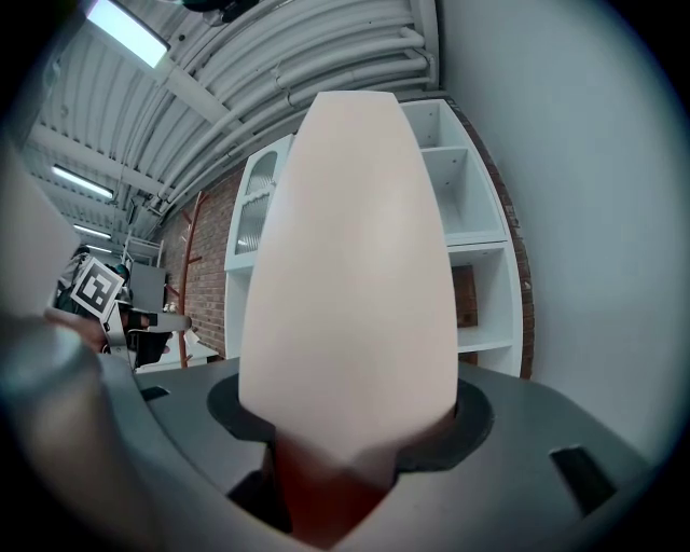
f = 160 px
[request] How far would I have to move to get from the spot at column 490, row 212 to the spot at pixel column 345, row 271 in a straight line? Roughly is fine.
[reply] 0.52 meters.
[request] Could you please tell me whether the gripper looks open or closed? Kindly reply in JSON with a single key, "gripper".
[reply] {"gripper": "closed"}
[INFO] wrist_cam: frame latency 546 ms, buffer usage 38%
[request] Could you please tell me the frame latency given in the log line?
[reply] 546 ms
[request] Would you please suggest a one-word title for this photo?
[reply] Workshop
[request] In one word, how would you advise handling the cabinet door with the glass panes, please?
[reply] Gently
